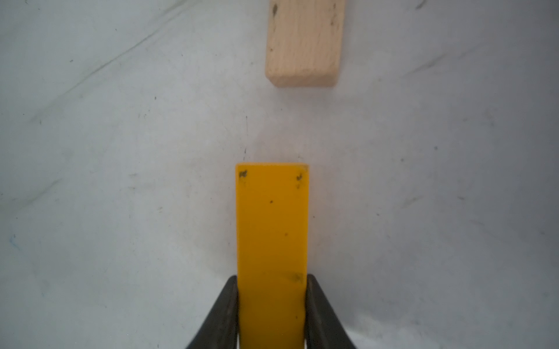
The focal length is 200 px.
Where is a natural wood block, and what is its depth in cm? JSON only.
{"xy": [303, 42], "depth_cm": 7.3}
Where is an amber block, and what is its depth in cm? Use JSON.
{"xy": [272, 223], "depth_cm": 7.9}
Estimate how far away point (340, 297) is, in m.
0.09
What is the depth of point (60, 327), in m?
0.15
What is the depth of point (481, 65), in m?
0.07
